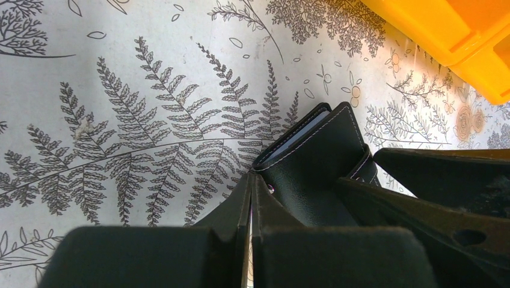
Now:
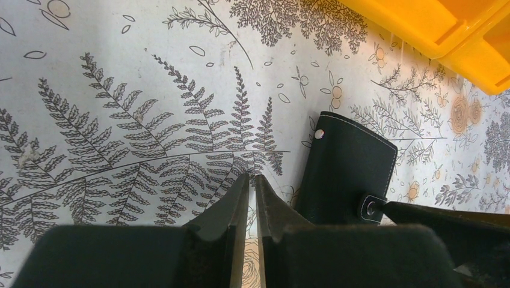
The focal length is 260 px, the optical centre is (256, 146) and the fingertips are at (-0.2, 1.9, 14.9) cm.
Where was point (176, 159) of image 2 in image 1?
[211, 142]
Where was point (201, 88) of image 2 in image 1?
[237, 77]
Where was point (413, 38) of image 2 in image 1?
[429, 45]
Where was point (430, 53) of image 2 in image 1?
[443, 60]
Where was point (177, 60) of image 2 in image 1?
[218, 49]
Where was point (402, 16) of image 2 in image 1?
[421, 23]
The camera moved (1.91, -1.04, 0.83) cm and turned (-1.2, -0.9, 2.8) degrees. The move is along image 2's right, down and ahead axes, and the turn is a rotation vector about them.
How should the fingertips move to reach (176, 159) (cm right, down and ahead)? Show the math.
Same point in image 1: (211, 142)
Lens distortion: small
With the camera's turn undone = (211, 142) rotated by (1.2, 0.9, -2.8) degrees = (215, 139)
Shift in x = 215 − 176 = 39 px
Pixels from centre = 215 − 256 = -41 px
Depth = (focal length × move right − pixels from centre × move ahead) / shift = (260 × 1.91 − (-41) × 0.83) / 39 = (496.6 − (-34.03)) / 39 = 530.63 / 39 = 13.6 cm
Right of the camera = (x − centre x) × depth / focal length = (176 − 256) × 13.6 / 260 = -4.2 cm
Down from the camera = (y − centre y) × depth / focal length = (159 − 146) × 13.6 / 260 = 0.7 cm
Offset = (right, down, depth) − fingertips = (-4.2, 0.7, 13.6) − (-0.2, 1.9, 14.9) = (-4.0, -1.2, -1.3) cm
Between the fingers? maybe
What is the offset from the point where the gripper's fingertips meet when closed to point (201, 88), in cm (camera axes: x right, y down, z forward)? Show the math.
Same point in image 1: (237, 77)
Lens distortion: small
With the camera's turn undone = (237, 77) rotated by (1.2, 0.9, -2.8) degrees = (238, 72)
Shift in x = 238 − 201 = 37 px
Pixels from centre = 238 − 256 = -18 px
Depth = (focal length × move right − pixels from centre × move ahead) / shift = (260 × 1.91 − (-18) × 0.83) / 37 = (496.6 − (-14.94)) / 37 = 511.54 / 37 = 13.8 cm
Right of the camera = (x − centre x) × depth / focal length = (201 − 256) × 13.8 / 260 = -2.9 cm
Down from the camera = (y − centre y) × depth / focal length = (88 − 146) × 13.8 / 260 = -3.1 cm
Offset = (right, down, depth) − fingertips = (-2.9, -3.1, 13.8) − (-0.2, 1.9, 14.9) = (-2.7, -5.0, -1.1) cm
Between the fingers? no
